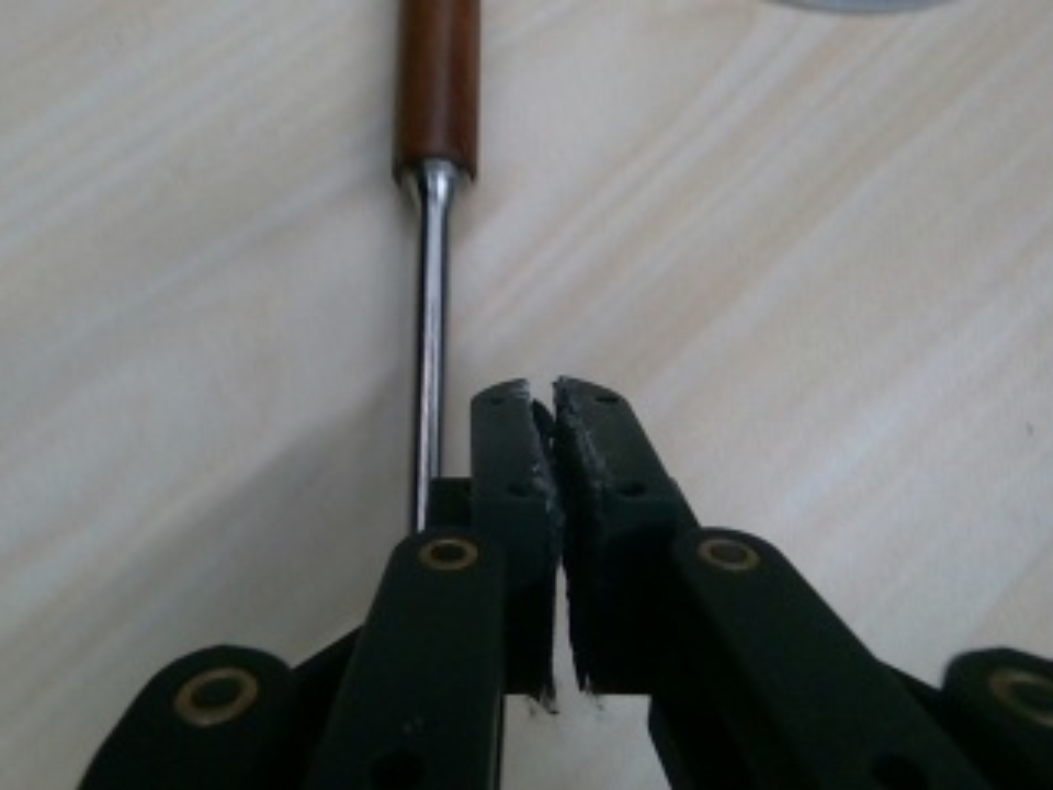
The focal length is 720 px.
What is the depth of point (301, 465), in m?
0.144
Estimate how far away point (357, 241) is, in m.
0.153
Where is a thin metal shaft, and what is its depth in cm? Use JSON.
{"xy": [436, 179], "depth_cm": 14.6}
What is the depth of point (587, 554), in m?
0.080
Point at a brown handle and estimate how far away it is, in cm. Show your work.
Location: (452, 74)
Edge pixels: (399, 87), (474, 90)
Size in the image = √((474 - 399)² + (90 - 87)²) = 75 px
True size ≈ 1.6 cm
Depth = focal length × true size / size in the image = 720 × 1.6 / 75 = 15.4 cm
